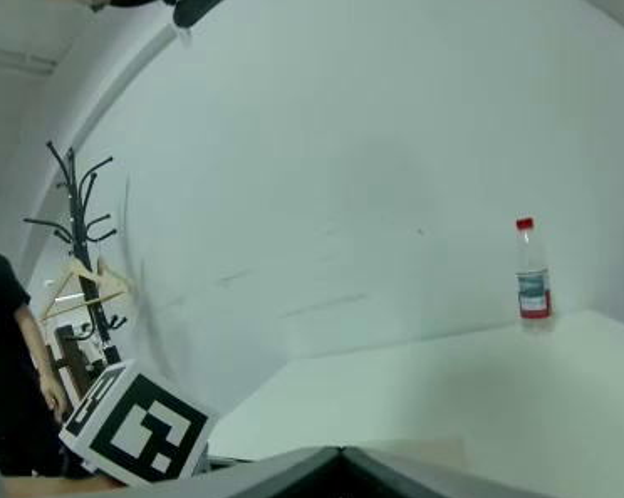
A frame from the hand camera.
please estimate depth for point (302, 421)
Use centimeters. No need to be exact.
The depth is 36 centimeters.
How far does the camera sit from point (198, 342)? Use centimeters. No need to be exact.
Somewhere near 87 centimeters.
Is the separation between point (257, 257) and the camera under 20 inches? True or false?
False
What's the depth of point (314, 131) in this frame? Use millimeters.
The camera is 690 millimeters from point (314, 131).
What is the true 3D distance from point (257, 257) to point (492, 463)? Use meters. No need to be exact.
approx 0.72 meters
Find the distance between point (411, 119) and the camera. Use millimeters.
Maybe 589 millimeters.
